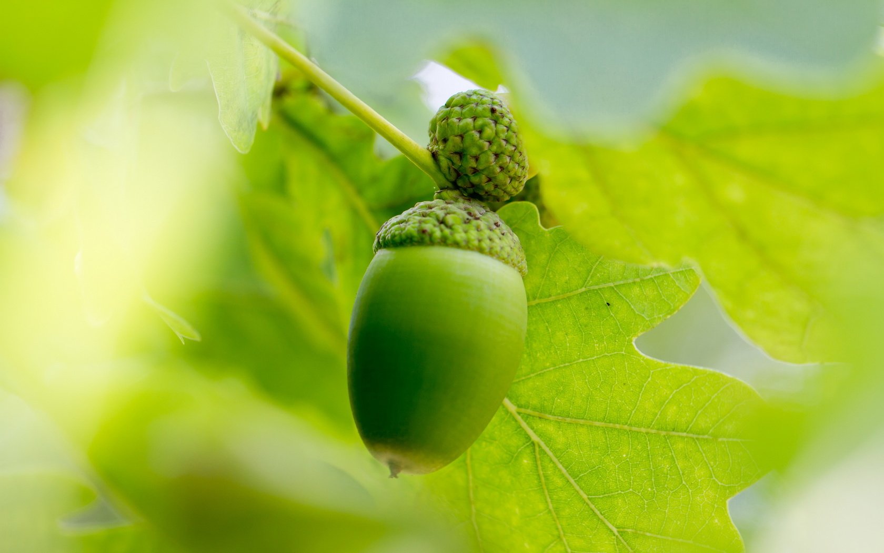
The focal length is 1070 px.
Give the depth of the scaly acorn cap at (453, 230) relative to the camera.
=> 3.9 inches
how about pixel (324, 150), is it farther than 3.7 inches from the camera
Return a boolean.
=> true
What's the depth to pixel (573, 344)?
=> 4.4 inches
